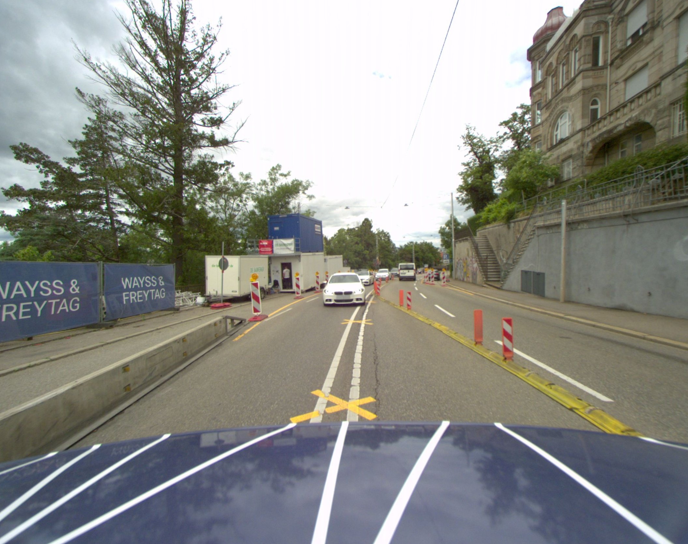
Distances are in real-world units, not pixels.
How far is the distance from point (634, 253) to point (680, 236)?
1290 millimetres

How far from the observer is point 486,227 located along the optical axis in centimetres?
2637

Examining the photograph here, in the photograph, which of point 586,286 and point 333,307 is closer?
point 586,286

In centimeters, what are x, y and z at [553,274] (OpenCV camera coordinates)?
(873, 12, 1230)

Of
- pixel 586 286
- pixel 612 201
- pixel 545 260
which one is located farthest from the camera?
pixel 545 260

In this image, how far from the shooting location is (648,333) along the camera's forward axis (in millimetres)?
6628

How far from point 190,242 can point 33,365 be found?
432 inches

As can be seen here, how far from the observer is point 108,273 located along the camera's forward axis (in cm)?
930

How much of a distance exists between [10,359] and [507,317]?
13124 millimetres

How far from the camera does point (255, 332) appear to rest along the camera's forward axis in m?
8.41

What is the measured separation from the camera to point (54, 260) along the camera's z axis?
438 inches

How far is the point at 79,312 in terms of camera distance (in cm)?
836

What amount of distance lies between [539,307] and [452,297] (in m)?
5.22

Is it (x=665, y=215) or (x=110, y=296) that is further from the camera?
(x=110, y=296)

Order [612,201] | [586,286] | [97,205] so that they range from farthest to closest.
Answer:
[97,205], [612,201], [586,286]

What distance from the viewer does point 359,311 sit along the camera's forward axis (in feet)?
38.6

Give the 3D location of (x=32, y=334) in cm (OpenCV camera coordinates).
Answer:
(-742, 148, 715)

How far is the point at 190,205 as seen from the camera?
1630 centimetres

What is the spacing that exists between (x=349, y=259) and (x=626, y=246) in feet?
142

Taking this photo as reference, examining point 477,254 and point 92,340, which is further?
point 477,254

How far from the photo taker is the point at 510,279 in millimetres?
16816

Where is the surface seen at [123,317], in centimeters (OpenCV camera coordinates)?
(-720, 149, 980)

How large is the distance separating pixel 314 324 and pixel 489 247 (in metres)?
20.4
